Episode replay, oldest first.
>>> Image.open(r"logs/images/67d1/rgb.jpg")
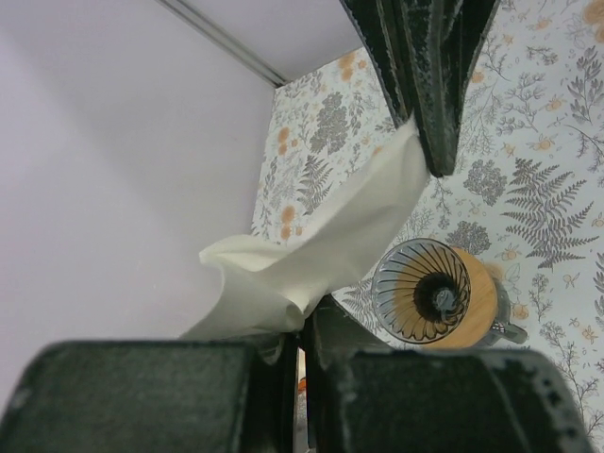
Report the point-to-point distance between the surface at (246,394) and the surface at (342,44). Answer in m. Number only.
0.933
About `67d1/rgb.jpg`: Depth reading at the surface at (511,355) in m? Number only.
0.033
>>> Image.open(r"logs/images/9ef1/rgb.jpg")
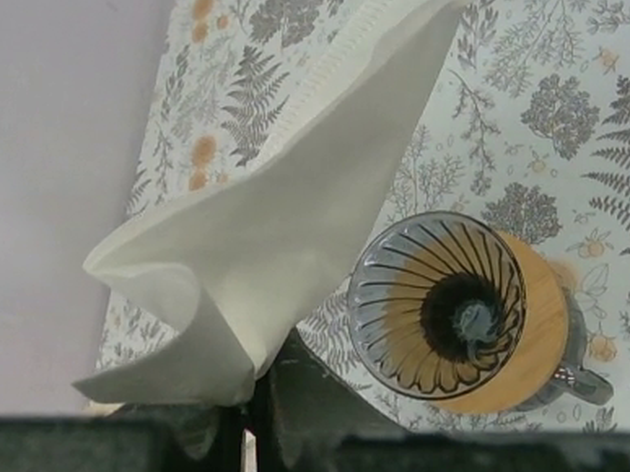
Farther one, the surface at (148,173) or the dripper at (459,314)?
surface at (148,173)
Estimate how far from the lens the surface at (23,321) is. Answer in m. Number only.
0.706
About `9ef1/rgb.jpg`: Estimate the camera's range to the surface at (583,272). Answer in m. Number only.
0.491
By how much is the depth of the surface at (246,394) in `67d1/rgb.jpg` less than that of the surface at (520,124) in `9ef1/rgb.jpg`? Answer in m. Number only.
0.510
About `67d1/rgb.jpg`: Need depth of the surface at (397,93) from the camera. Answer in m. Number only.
0.107
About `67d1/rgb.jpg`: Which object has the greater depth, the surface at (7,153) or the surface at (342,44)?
surface at (342,44)
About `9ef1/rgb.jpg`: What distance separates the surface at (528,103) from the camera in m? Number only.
0.546
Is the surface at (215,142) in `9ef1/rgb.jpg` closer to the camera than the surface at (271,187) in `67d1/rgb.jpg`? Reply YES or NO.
YES
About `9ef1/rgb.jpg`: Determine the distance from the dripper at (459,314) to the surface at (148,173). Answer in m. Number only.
0.501
